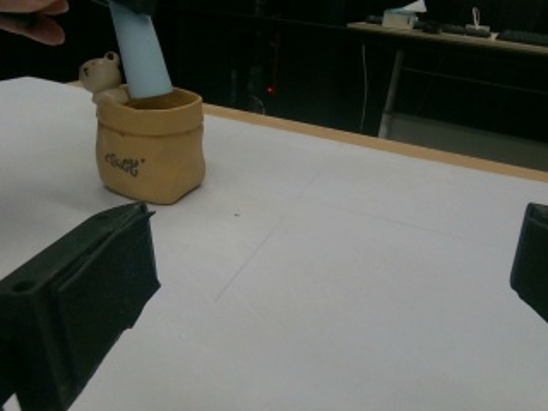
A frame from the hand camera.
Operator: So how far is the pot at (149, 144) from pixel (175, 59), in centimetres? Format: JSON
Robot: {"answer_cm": 130.0}
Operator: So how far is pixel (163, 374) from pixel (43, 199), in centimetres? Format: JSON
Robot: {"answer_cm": 19.6}
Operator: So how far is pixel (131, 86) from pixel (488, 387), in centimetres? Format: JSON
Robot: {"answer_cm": 28.6}
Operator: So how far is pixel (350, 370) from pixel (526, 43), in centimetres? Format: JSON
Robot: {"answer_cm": 138.1}
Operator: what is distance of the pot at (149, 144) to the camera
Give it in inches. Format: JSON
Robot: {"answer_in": 10.8}
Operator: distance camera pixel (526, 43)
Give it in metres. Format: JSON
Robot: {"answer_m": 1.140}
